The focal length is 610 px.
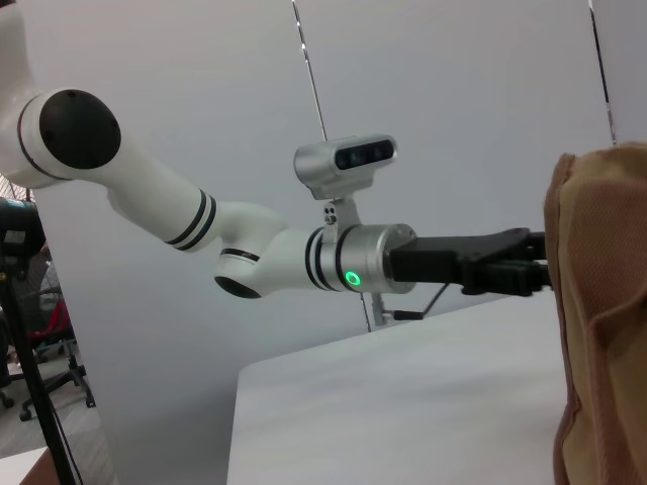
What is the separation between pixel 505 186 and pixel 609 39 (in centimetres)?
25.8

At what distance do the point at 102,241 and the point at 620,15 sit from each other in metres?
0.790

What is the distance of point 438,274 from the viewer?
479 mm

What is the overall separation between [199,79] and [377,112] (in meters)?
0.247

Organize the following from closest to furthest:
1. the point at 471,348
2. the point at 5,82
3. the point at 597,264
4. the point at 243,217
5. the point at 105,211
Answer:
the point at 597,264, the point at 5,82, the point at 243,217, the point at 471,348, the point at 105,211

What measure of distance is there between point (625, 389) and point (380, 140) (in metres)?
0.283

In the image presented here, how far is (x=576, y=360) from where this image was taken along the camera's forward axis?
329 mm

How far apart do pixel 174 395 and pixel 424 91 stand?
0.550 m

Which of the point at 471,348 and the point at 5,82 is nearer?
the point at 5,82

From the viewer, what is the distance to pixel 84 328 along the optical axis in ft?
2.733

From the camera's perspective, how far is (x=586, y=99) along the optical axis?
89.8cm

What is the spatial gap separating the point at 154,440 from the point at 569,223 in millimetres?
714

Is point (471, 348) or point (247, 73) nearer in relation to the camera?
point (471, 348)

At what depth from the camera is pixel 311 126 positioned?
0.852m

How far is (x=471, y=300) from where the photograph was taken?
2.902 ft

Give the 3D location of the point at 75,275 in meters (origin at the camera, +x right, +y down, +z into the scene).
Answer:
(-0.341, 0.042, 0.825)

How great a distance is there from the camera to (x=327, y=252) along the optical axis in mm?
540

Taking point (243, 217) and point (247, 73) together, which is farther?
point (247, 73)

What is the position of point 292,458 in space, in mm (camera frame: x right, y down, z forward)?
(-33, 187, 538)

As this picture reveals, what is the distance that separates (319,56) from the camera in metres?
0.846

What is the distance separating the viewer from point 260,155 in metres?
0.846

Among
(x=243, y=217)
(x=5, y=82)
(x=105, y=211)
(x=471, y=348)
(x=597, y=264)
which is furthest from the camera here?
(x=105, y=211)

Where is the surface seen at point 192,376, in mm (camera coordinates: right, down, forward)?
(-191, 184, 854)
